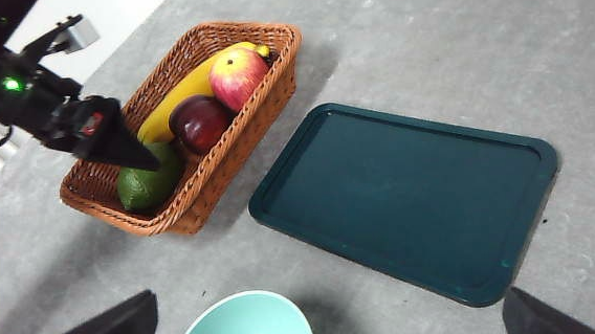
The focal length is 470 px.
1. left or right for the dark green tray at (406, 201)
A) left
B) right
B) right
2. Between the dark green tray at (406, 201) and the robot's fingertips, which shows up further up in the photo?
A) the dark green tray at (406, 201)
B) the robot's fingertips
A) the dark green tray at (406, 201)
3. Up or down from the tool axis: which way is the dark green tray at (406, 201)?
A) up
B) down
B) down
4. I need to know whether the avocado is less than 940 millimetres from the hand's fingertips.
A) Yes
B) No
A) Yes
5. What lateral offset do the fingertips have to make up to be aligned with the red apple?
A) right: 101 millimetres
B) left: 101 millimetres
B) left: 101 millimetres
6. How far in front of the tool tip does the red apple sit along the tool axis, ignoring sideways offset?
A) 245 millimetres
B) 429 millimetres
B) 429 millimetres
